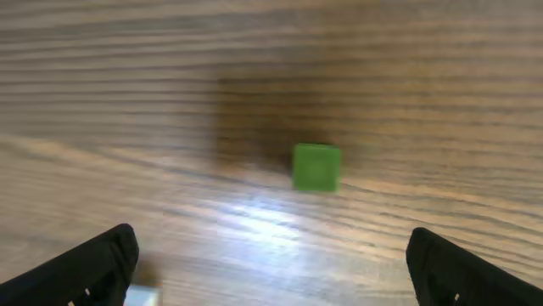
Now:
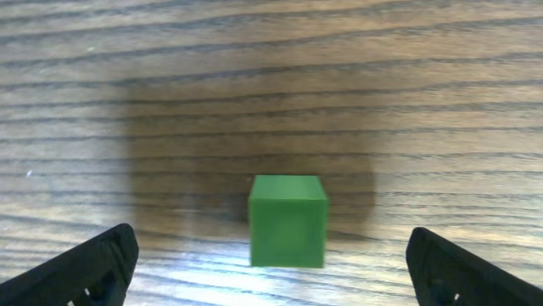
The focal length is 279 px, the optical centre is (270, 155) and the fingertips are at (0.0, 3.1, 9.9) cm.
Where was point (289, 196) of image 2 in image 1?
[317, 148]
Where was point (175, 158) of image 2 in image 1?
[246, 128]
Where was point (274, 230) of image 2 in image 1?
[308, 167]
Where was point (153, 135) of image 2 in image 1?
[235, 112]
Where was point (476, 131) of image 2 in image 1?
[436, 123]
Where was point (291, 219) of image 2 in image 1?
[318, 161]
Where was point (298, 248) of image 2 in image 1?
[321, 180]
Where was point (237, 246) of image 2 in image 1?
[279, 192]
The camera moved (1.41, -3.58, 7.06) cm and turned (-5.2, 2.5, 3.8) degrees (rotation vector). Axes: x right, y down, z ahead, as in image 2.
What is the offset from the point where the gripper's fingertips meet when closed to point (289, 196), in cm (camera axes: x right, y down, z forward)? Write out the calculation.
In image 1: (317, 148)
Lens distortion: small
With the camera's turn undone = (317, 148) rotated by (5.2, -2.5, -3.8) degrees = (303, 120)
Parallax in y = 120 - 196 = -76 px
Pixels from centre = 120 - 155 = -35 px
Depth = (focal length * move down - pixels from centre * move ahead) / parallax = (279 * (-3.58) - (-35) * 7.06) / (-76) = (-998.82 - (-247.1)) / (-76) = -751.72 / (-76) = 9.9 cm
Right of the camera = (x - centre x) * depth / focal length = (289 - 270) * 9.9 / 279 = 0.7 cm
Down from the camera = (y - centre y) * depth / focal length = (196 - 155) * 9.9 / 279 = 1.5 cm
From the fingertips = (right, down, depth) - fingertips = (0.7, 1.5, 9.9) - (0.0, 3.1, 9.9) = (0.7, -1.6, 0.0) cm
Between the fingers? maybe
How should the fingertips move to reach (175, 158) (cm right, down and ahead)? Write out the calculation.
In image 1: (246, 128)
Lens distortion: small
With the camera's turn undone = (246, 128) rotated by (5.2, -2.5, -3.8) degrees = (231, 104)
Parallax in x = 231 - 175 = 56 px
Pixels from centre = 231 - 270 = -39 px
Depth = (focal length * move right - pixels from centre * move ahead) / parallax = (279 * 1.41 - (-39) * 7.06) / 56 = (393.39 - (-275.34)) / 56 = 668.73 / 56 = 11.9 cm
Right of the camera = (x - centre x) * depth / focal length = (175 - 270) * 11.9 / 279 = -4.1 cm
Down from the camera = (y - centre y) * depth / focal length = (158 - 155) * 11.9 / 279 = 0.1 cm
From the fingertips = (right, down, depth) - fingertips = (-4.1, 0.1, 11.9) - (0.0, 3.1, 9.9) = (-4.1, -3.0, 2.0) cm
Between the fingers? no
